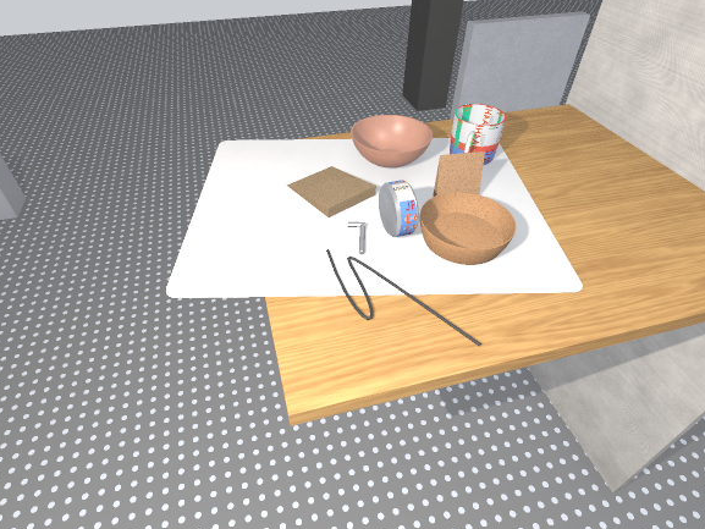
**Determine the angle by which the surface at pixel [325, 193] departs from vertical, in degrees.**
81 degrees

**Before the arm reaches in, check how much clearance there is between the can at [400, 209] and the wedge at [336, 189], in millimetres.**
52 mm

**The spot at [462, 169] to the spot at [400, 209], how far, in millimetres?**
179 mm

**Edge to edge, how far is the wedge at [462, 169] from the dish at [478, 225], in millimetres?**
37 mm

